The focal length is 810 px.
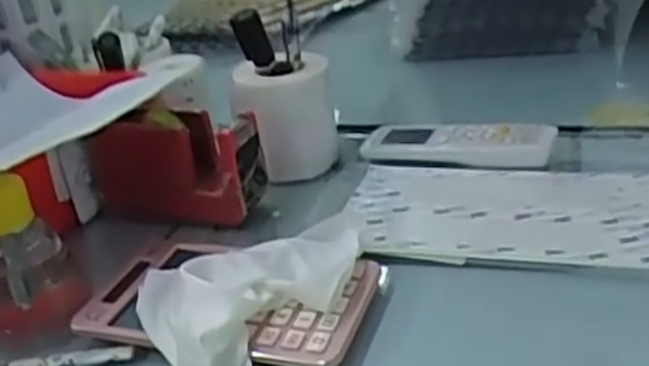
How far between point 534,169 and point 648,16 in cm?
53.3

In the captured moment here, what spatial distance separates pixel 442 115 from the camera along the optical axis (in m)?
1.03

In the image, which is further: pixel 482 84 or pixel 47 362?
pixel 482 84

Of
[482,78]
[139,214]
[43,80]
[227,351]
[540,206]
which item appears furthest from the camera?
[482,78]

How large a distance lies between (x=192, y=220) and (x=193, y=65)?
0.706 feet

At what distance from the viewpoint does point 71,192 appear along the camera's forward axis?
661 mm

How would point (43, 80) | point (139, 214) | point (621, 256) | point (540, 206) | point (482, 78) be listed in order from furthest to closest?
point (482, 78), point (43, 80), point (139, 214), point (540, 206), point (621, 256)

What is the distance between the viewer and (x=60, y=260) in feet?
1.78

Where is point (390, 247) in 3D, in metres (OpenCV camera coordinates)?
(0.046, 0.045, 0.566)

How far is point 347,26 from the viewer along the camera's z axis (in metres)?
1.44

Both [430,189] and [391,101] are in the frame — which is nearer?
[430,189]

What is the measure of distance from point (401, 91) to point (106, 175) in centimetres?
45.4

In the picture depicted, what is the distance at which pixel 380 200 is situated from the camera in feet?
2.07

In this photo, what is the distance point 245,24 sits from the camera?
2.229 feet

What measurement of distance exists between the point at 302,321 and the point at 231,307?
0.04 meters

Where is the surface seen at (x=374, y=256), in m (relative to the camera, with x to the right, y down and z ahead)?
(0.035, 0.050, 0.561)

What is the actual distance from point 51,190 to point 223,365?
264mm

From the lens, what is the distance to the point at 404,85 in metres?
1.00

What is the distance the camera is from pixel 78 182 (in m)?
0.67

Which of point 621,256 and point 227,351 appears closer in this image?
point 227,351

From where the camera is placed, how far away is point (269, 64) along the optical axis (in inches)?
27.04

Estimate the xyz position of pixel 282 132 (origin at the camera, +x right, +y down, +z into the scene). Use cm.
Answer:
(-3.6, -4.3, 69.4)

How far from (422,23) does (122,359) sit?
606 mm
